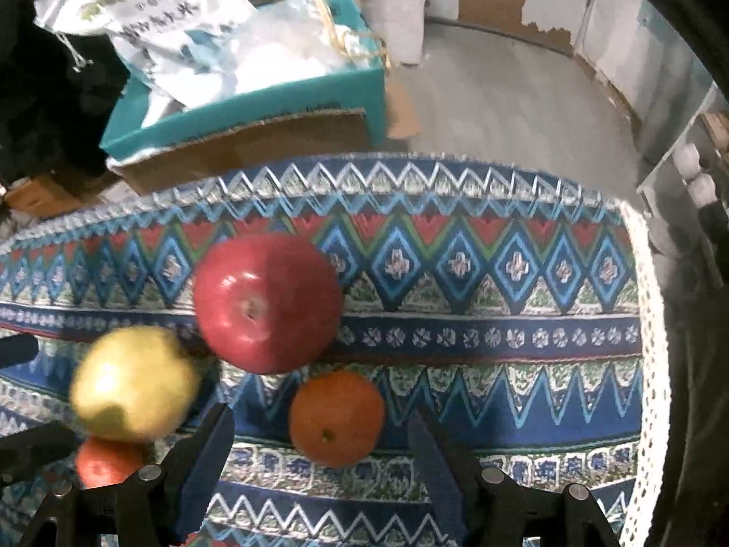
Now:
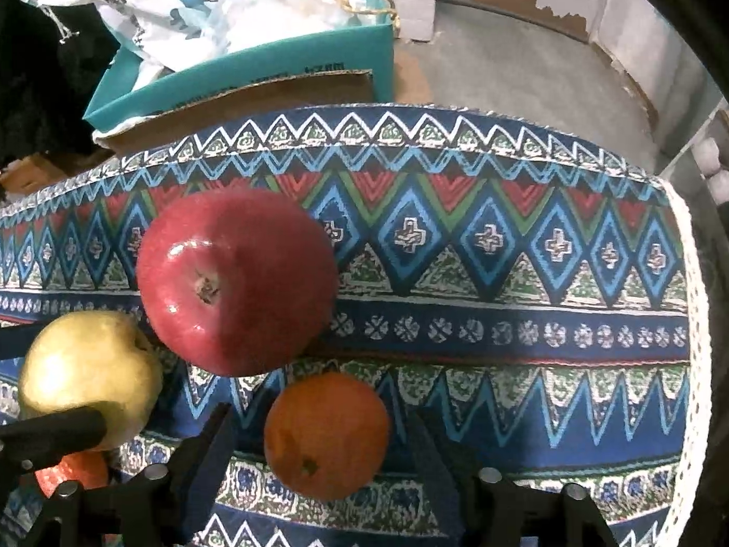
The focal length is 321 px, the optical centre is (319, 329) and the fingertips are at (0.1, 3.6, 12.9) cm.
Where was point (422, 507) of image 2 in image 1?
[414, 478]
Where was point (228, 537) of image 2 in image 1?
[254, 514]
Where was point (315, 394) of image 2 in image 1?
[326, 389]
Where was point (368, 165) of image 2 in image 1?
[364, 209]
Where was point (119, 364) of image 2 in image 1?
[167, 370]
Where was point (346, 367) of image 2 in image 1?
[349, 367]
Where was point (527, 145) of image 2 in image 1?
[493, 185]
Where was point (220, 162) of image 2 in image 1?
[244, 204]
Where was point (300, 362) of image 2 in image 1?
[314, 365]
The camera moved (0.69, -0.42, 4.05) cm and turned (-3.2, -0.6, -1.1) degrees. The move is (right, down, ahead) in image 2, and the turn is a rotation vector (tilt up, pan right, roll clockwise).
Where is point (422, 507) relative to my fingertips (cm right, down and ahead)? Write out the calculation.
Match in image 1: (414, 478)
Lens distortion: too large to triangulate
Depth by eye ≈ 11.9 cm
Right of the camera ≈ 4.5 cm
Down from the camera ≈ 7.7 cm
From the fingertips = (right, down, depth) - fingertips = (4.5, 7.7, 11.9) - (0.1, 3.6, 12.9) = (4.4, 4.1, -1.0) cm
Between the fingers? no
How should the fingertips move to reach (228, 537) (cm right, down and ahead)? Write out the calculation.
Match in image 1: (254, 514)
Lens distortion: too large to triangulate
Depth by eye ≈ 13.2 cm
Right of the camera ≈ -4.5 cm
Down from the camera ≈ 10.4 cm
From the fingertips = (right, down, depth) - fingertips = (-4.5, 10.4, 13.2) - (0.1, 3.6, 12.9) = (-4.6, 6.8, 0.3) cm
Between the fingers? no
